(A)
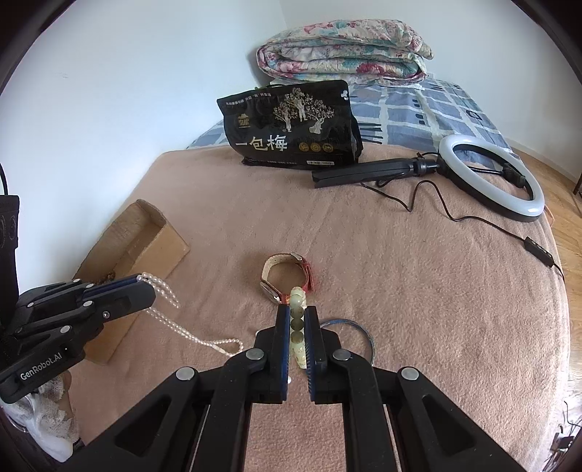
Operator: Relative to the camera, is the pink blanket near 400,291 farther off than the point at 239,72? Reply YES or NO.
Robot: NO
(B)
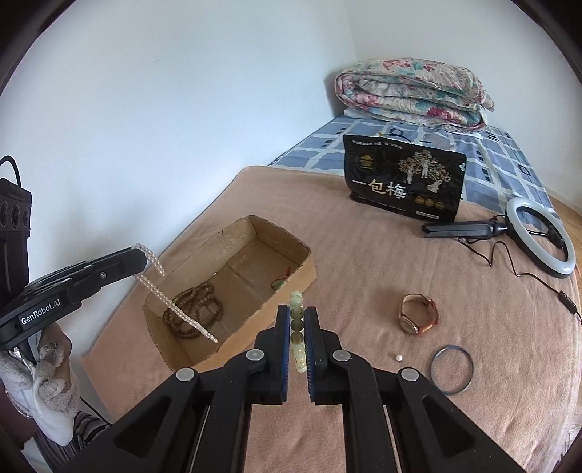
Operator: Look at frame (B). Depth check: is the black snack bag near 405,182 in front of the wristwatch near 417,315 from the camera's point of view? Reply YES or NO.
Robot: NO
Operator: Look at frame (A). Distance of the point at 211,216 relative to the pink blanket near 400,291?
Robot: roughly 30.0 cm
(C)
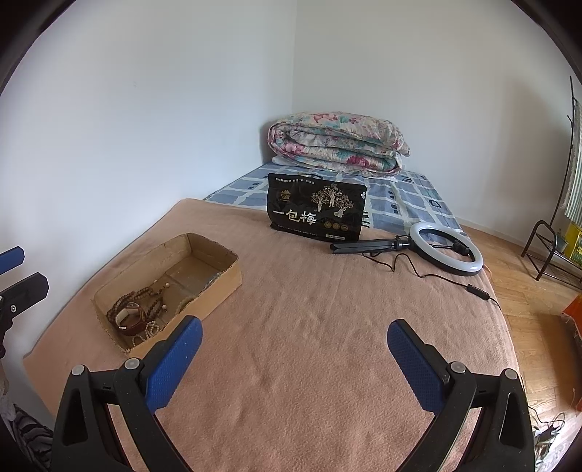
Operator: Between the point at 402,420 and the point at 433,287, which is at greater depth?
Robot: the point at 433,287
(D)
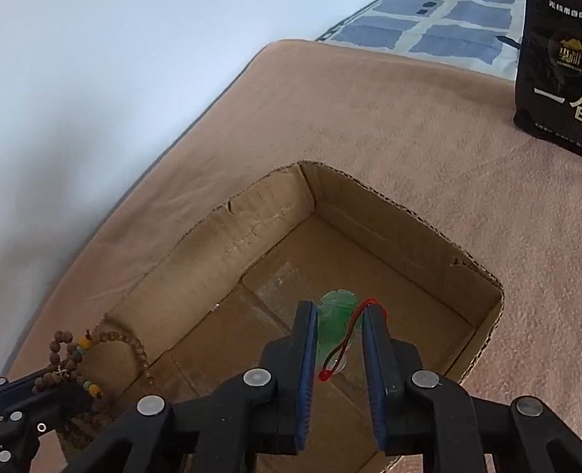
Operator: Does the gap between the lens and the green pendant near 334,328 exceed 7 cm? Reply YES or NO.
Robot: YES
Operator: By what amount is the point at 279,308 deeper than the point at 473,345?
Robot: roughly 8.5 cm
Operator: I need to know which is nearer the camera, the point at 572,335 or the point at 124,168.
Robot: the point at 572,335
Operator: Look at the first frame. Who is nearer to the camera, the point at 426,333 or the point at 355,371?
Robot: the point at 355,371
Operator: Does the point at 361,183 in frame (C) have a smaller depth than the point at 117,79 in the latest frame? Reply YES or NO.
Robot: NO
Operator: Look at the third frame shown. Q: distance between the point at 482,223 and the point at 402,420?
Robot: roughly 191.4 cm
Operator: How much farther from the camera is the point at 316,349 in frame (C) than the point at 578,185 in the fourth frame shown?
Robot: 8.9 cm
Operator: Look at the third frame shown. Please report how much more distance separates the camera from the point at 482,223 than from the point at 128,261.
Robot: roughly 91.6 cm
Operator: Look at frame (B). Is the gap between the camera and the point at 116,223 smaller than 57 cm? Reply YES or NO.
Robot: YES
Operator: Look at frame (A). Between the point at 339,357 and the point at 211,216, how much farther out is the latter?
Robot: roughly 27.3 cm
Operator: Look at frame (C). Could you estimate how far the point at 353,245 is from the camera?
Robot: roughly 50.4 cm
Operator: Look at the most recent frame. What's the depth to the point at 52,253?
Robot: roughly 33.5 cm
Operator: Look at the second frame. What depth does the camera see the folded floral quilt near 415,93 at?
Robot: roughly 67.9 cm
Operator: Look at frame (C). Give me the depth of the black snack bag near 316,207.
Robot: roughly 51.8 cm
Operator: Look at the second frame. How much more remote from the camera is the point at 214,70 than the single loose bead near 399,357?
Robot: roughly 19.4 cm
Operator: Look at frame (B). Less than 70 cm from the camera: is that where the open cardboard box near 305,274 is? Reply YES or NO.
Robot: YES
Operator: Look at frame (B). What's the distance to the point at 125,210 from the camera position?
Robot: roughly 40.1 cm
